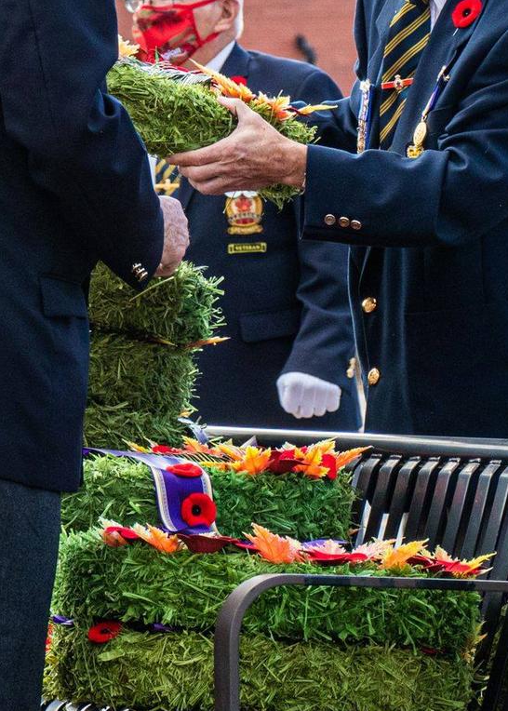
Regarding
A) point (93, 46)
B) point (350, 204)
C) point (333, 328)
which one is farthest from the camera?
point (333, 328)

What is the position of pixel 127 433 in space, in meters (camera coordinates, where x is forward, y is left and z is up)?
(8.41, 0.25, -0.15)

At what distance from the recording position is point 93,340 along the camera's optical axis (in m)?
8.47

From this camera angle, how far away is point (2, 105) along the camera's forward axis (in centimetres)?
670

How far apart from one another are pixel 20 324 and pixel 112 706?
3.14 ft

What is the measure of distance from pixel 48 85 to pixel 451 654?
1.49 m

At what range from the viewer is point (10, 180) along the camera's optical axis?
680 cm

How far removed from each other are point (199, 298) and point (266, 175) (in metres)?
0.38

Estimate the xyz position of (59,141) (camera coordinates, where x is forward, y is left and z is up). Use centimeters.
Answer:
(663, 31, 33)

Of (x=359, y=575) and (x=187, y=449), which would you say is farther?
(x=187, y=449)

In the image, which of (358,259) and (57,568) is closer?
(57,568)

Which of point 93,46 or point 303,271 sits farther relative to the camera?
point 303,271

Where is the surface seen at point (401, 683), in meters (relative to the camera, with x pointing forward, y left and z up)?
(7.29, -0.25, -0.57)

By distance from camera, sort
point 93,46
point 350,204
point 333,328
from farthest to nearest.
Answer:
1. point 333,328
2. point 350,204
3. point 93,46

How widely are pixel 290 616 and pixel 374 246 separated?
1.61m

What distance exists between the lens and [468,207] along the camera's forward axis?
828 cm

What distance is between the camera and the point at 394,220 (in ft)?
27.2

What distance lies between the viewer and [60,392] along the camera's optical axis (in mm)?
6887

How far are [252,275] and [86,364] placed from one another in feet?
17.1

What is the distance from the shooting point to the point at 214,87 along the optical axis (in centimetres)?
845

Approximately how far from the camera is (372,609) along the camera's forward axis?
23.9 feet

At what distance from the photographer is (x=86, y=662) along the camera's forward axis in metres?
7.52

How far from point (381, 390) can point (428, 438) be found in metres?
0.52
